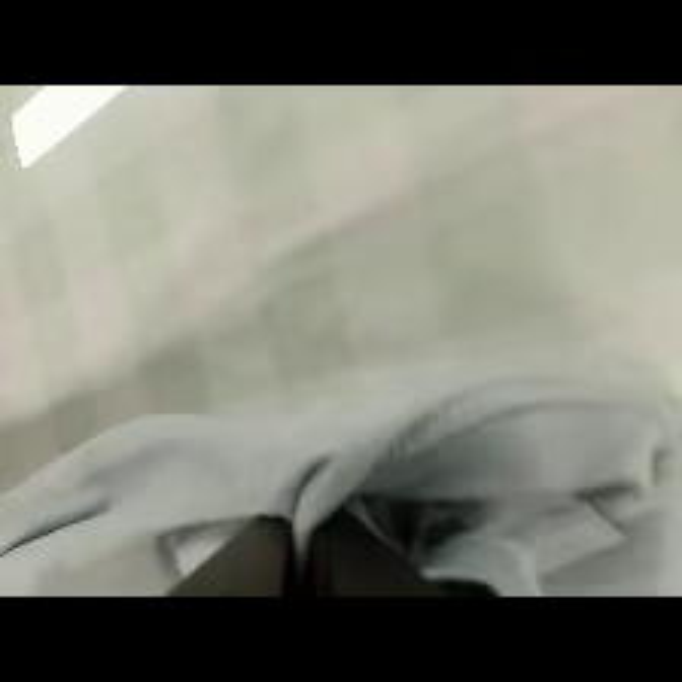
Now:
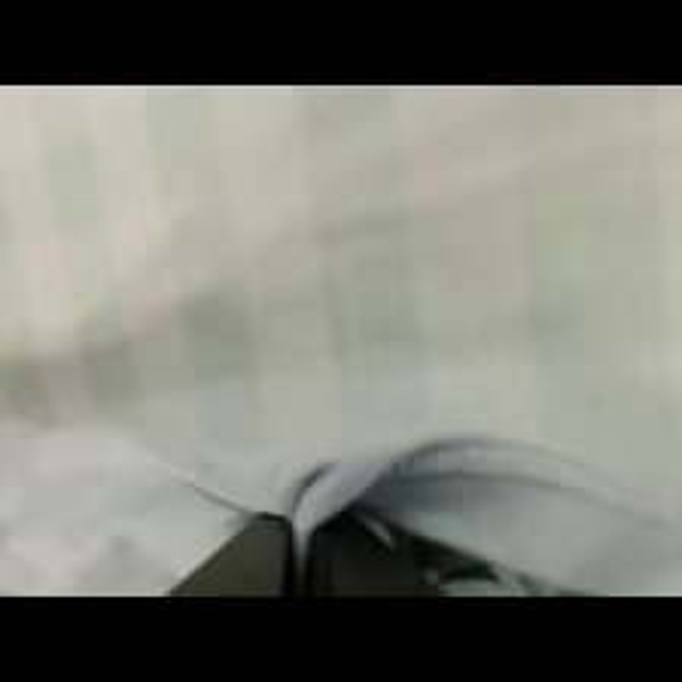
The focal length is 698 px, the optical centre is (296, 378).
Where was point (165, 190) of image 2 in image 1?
[122, 249]
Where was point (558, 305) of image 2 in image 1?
[476, 295]
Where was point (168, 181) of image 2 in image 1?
[124, 240]
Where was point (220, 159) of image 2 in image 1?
[168, 213]
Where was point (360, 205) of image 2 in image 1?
[293, 234]
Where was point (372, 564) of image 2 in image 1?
on the gripper
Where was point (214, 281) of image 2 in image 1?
[171, 326]
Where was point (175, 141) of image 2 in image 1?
[127, 204]
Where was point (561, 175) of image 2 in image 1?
[460, 177]
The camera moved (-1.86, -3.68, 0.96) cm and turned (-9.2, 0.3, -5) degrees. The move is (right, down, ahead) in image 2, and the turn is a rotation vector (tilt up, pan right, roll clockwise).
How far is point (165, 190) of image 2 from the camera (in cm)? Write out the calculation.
In image 1: (122, 249)
Lens distortion: small
Corrected for the turn = (122, 249) rotated by (9.2, -0.3, 5) degrees = (128, 112)
Disparity in y = 112 - 190 = -78 px
Pixels from centre = 112 - 378 = -266 px
Depth = (focal length · move down - pixels from centre · move ahead) / disparity = (698 · (-3.68) - (-266) · 0.96) / (-78) = (-2568.64 - (-255.36)) / (-78) = -2313.28 / (-78) = 29.7 cm
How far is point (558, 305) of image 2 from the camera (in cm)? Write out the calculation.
In image 1: (476, 295)
Lens distortion: small
Corrected for the turn = (476, 295) rotated by (9.2, -0.3, 5) degrees = (489, 195)
Disparity in y = 195 - 305 = -110 px
Pixels from centre = 195 - 378 = -183 px
Depth = (focal length · move down - pixels from centre · move ahead) / disparity = (698 · (-3.68) - (-183) · 0.96) / (-110) = (-2568.64 - (-175.68)) / (-110) = -2392.96 / (-110) = 21.8 cm
